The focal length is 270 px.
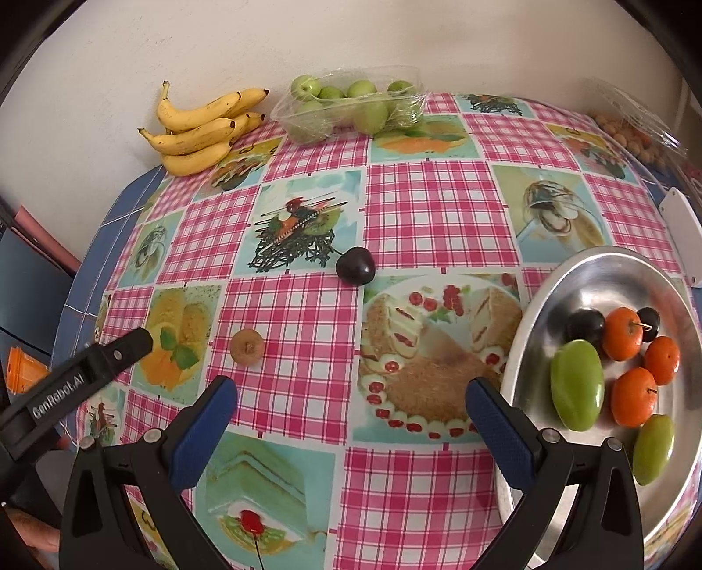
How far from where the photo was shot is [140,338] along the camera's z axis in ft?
0.42

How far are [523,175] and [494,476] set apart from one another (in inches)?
9.99

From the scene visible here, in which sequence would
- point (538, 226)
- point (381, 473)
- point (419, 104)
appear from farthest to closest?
1. point (419, 104)
2. point (538, 226)
3. point (381, 473)

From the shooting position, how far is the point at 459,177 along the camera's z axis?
214mm

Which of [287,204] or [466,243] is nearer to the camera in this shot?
[466,243]

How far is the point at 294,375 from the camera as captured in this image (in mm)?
175

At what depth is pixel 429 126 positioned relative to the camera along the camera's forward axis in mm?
263

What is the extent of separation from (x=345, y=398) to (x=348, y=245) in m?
0.12

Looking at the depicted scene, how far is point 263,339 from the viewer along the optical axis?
193mm

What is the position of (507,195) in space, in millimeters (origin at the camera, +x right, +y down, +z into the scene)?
(139, -93, 194)

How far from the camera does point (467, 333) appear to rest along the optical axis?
159mm

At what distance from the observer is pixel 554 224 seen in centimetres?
17.3

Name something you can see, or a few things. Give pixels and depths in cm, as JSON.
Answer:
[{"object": "desk", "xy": [439, 219], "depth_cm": 20.0}, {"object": "metal bowl", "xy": [571, 281], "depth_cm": 12.9}, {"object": "cherry", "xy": [356, 266], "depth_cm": 17.9}]

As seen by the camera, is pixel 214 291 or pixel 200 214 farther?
pixel 200 214

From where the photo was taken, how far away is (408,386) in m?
0.16

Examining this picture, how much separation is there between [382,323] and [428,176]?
0.481 feet

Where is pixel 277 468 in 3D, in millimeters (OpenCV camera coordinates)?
(-48, 111, 148)

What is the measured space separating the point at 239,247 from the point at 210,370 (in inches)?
4.66
